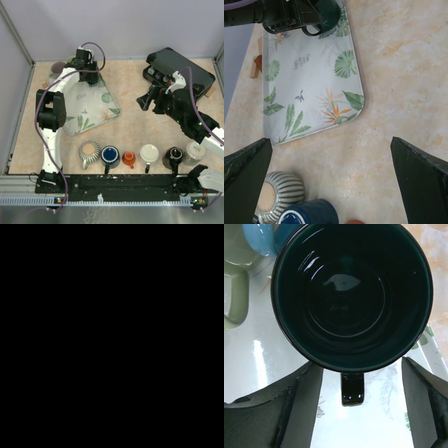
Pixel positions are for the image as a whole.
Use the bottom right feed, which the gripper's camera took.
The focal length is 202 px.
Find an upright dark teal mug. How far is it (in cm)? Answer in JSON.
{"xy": [352, 294], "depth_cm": 14.2}
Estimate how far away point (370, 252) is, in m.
0.123
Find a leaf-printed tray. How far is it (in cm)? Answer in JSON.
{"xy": [230, 378], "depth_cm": 19.3}
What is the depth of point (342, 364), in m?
0.112
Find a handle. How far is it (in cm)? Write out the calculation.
Pixel: (352, 391)
Endpoints: (341, 389), (364, 389)
Size in the image = 364 - 341 = 23 px
Physical size ≈ 1.5 cm
Distance from the camera = focal length * physical size / size in the image = 202 * 1.5 / 23 = 13.2 cm
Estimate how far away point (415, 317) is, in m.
0.117
